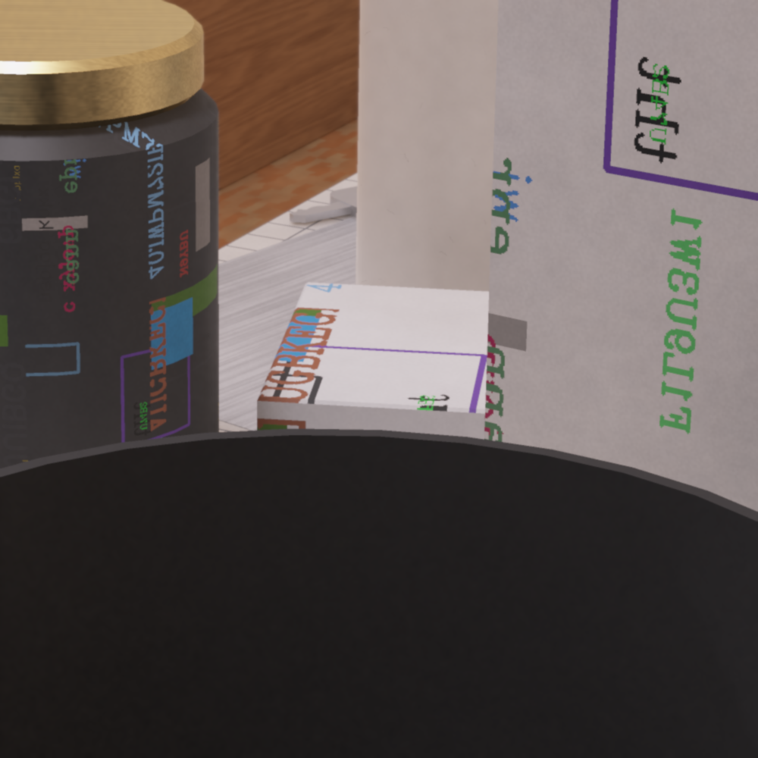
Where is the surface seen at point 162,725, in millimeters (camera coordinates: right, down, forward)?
(-37, 60, 498)

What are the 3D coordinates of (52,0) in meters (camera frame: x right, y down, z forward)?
(-0.074, -0.086, 0.661)

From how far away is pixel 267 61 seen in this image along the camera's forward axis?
3.166 meters

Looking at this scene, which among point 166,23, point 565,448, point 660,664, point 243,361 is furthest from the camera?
point 243,361

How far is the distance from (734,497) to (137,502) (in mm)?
149

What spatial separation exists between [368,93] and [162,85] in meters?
0.190

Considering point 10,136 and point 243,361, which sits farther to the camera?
point 243,361

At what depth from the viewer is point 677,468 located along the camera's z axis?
0.587m

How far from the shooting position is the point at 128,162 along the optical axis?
61.7 cm

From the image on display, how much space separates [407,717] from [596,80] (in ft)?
0.463

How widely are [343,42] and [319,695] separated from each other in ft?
9.386

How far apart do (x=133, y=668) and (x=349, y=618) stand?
0.038 meters

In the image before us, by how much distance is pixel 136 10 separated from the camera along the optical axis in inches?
25.71

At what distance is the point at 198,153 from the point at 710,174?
126mm

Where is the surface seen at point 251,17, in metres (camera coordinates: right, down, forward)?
(-0.137, -0.389, 3.113)

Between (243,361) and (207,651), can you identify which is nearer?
(207,651)

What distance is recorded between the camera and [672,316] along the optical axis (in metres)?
0.577

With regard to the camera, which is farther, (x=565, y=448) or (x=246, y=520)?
(x=565, y=448)

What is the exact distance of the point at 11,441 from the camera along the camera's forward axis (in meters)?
0.632

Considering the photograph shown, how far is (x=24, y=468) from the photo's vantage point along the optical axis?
0.471m

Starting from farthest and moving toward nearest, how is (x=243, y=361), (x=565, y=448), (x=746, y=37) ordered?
(x=243, y=361)
(x=565, y=448)
(x=746, y=37)

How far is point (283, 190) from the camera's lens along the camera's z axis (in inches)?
123.08

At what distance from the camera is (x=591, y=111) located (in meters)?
0.574
